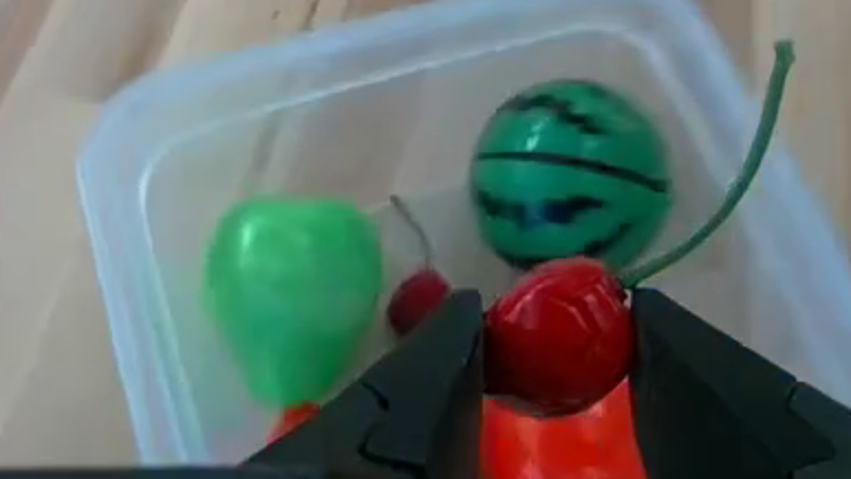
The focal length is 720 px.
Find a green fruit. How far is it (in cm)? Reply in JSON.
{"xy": [296, 279], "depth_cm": 18.2}
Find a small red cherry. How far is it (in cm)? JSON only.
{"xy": [558, 336], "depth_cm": 9.7}
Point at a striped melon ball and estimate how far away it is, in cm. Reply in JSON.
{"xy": [567, 177], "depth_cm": 19.2}
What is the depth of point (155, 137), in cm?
24.1
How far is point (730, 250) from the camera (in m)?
0.26
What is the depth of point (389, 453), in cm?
5.9
